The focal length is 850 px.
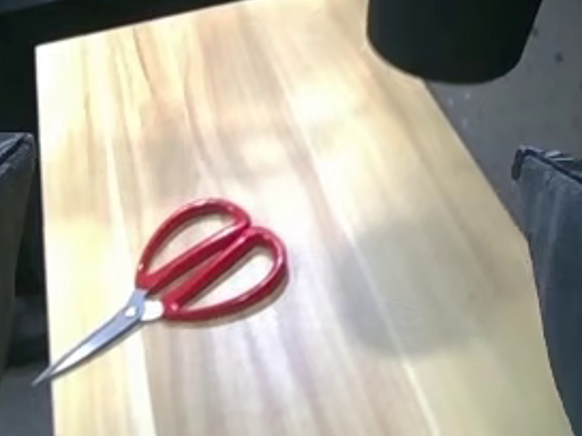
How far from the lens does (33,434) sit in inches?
44.52

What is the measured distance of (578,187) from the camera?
0.374 ft

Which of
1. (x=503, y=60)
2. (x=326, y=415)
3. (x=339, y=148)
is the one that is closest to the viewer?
(x=503, y=60)

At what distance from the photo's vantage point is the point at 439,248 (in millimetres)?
524

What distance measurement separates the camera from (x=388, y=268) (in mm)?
517

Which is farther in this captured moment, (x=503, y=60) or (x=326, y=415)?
(x=326, y=415)

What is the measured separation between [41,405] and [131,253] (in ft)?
2.318

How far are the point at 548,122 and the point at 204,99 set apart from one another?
28.0 cm

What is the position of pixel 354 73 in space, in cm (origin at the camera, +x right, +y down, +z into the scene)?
(4.7, -11.1, 65.6)

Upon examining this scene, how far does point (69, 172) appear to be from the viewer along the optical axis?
1.963 feet

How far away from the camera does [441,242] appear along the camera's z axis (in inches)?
20.80

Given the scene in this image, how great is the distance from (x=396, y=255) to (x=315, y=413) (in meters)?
0.118

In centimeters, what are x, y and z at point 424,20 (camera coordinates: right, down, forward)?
(4.8, -7.2, 30.9)

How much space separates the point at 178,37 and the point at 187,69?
0.050 m

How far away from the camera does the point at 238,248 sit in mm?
529

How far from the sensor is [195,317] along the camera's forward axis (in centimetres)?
49.8

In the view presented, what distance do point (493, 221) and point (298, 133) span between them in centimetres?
15.2

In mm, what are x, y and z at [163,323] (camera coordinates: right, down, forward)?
(-76, 62, 499)

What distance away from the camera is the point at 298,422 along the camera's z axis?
1.470 feet

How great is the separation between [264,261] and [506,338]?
0.145 meters

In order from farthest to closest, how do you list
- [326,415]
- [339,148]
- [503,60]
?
1. [339,148]
2. [326,415]
3. [503,60]

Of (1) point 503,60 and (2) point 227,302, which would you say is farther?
(2) point 227,302
